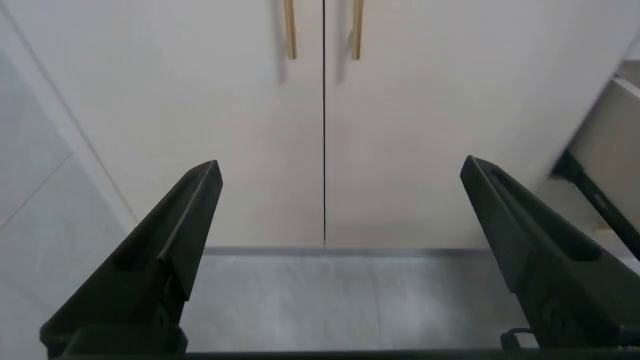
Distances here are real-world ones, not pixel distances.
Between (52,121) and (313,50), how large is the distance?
396 millimetres

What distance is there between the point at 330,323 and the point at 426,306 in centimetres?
22.3

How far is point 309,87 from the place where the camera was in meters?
0.435

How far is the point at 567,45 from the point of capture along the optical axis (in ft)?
1.292

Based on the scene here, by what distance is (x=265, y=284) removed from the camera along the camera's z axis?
77.3cm

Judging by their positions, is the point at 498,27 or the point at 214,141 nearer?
the point at 498,27

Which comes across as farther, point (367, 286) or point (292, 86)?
point (367, 286)

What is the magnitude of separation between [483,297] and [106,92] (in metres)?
0.841

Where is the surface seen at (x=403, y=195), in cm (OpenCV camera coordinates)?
(15.5, 2.4, 59.0)

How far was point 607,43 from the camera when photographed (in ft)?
1.286

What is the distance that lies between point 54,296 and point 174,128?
0.310 m

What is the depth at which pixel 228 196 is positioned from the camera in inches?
23.25

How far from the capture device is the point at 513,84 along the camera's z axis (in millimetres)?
430

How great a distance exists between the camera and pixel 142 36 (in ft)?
1.261

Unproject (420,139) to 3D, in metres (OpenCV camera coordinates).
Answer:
(0.157, -0.066, 0.497)

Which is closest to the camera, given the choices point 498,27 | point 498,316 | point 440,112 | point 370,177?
point 498,27

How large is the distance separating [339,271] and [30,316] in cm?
57.4

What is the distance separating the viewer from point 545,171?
543mm

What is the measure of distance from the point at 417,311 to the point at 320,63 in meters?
0.588

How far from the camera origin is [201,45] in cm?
39.4

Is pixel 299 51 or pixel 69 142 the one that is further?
pixel 69 142

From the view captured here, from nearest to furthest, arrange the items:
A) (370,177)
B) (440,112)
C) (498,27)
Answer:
(498,27) → (440,112) → (370,177)

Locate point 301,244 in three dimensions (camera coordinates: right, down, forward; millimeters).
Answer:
(-36, 135, 704)
